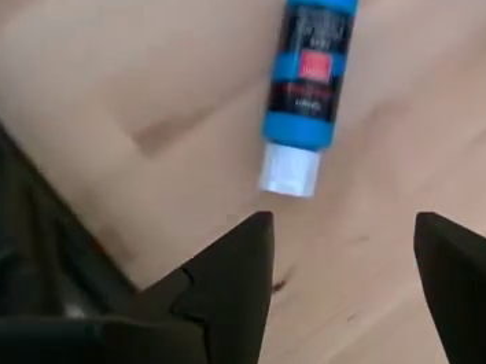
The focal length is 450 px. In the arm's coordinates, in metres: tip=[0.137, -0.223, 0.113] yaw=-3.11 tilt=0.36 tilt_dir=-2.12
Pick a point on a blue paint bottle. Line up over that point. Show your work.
Blue paint bottle: at (306, 82)
Going straight down, the gripper lands at: (286, 189)
Gap right in the picture ≈ 0.008 m
Gap up in the picture ≈ 0.048 m
Picture right, in the arm's axes = (cos(yaw), sin(yaw)) = (cos(-3.11), sin(-3.11)) = (-1.000, -0.032)
Picture up, in the arm's axes = (-sin(yaw), cos(yaw)) = (0.032, -1.000)
Move = gap right × picture right + gap up × picture up = 0.008 × (-1.000, -0.032) + 0.048 × (0.032, -1.000) = (-0.006, -0.048) m
New position = tip + move = (0.137, -0.223) + (-0.006, -0.048) = (0.131, -0.271) m
Distance to move = √((-0.006)² + (-0.048)²) = 0.048 m
Lined up before moving (within 0.02 m)? 0.048 ≥ 0.02, so no
